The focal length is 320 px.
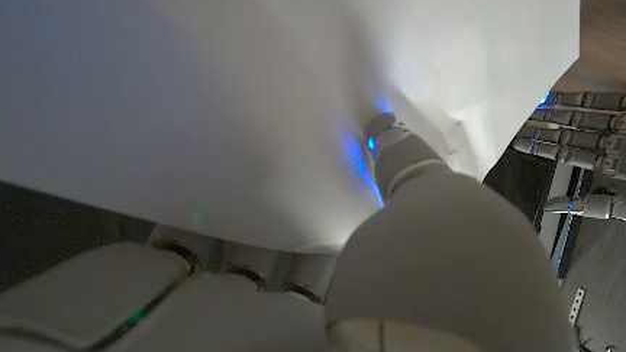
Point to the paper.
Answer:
(186, 77)

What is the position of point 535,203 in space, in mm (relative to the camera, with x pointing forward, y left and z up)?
(901, -681, -77)

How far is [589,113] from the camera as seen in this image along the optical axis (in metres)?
0.360

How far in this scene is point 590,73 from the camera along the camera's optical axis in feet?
1.572

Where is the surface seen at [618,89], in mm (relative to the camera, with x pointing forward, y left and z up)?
(504, -520, 138)

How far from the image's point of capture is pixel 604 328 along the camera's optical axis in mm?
1461

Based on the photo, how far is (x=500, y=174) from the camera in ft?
2.840

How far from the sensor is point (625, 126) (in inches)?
12.83

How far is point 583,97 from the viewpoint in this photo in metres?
0.369

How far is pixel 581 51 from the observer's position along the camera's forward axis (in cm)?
42.3

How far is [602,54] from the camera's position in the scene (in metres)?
0.417
